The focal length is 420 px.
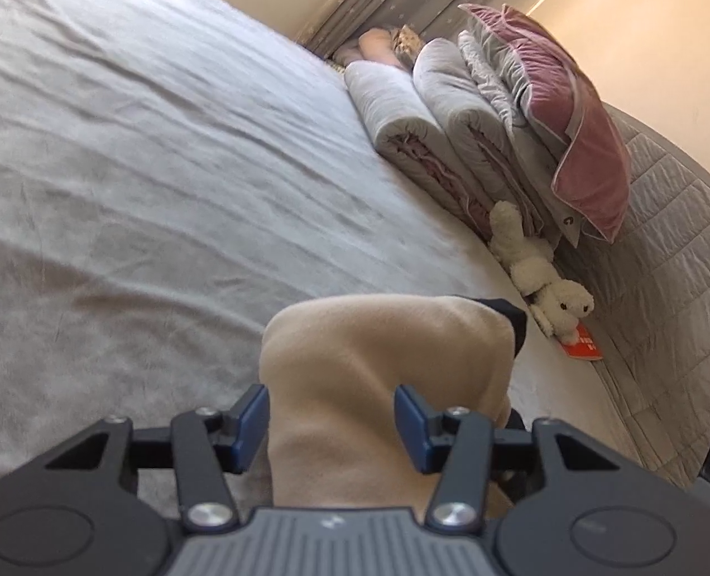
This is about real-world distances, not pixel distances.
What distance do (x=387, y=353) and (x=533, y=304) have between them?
70.7 centimetres

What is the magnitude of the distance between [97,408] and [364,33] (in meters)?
2.51

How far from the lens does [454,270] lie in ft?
2.03

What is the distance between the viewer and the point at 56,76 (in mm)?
266

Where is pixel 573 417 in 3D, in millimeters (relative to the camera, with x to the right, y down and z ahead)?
(350, 203, 576)

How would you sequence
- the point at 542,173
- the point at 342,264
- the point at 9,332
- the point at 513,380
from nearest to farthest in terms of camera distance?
the point at 9,332
the point at 342,264
the point at 513,380
the point at 542,173

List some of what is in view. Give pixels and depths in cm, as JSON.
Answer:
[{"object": "headboard", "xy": [682, 259], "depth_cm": 85.7}, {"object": "grey bed sheet", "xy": [113, 153], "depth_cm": 26.2}, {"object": "pink pillow", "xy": [571, 124], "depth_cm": 67.9}, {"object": "white plush toy", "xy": [550, 281], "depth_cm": 81.7}, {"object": "red card", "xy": [583, 348], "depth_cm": 84.5}]

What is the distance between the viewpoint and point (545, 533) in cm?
5.2

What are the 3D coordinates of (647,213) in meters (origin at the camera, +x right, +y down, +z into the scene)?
(0.854, -0.219, 0.983)

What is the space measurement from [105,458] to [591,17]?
2.26 m

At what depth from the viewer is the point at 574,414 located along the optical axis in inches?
23.43

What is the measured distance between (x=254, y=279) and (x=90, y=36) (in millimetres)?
387

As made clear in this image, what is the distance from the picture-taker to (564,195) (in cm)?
75.6

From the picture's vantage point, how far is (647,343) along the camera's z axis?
843mm

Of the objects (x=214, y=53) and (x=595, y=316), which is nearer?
(x=214, y=53)

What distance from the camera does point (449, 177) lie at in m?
0.88

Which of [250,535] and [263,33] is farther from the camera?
[263,33]

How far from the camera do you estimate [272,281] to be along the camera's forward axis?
296mm
